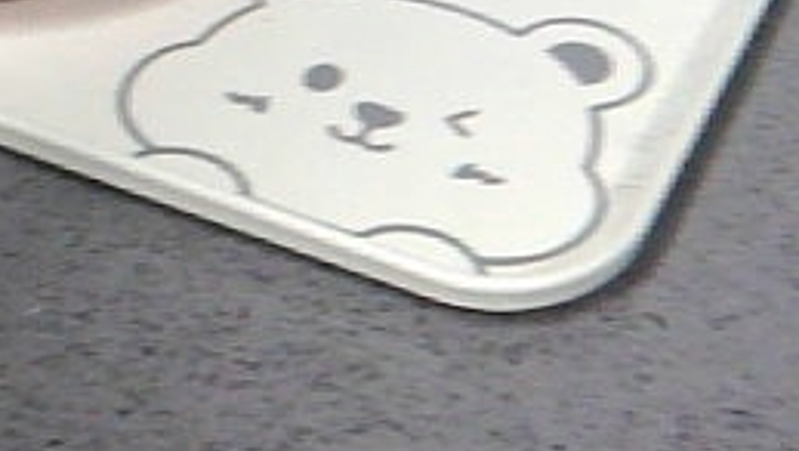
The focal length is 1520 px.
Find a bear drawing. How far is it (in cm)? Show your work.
Pixel: (350, 103)
Edge pixels: (186, 41), (594, 163)
Apparent span = sqrt((594 - 186)**2 + (163 - 41)**2) = 426 px
Real span ~ 10.2 cm
Depth = focal length * real span / apparent span = 1520 * 10.2 / 426 = 36.4 cm
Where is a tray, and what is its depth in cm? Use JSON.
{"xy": [430, 66], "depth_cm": 36.1}
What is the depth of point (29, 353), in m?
0.297
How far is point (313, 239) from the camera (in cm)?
31.1
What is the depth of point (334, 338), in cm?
30.3
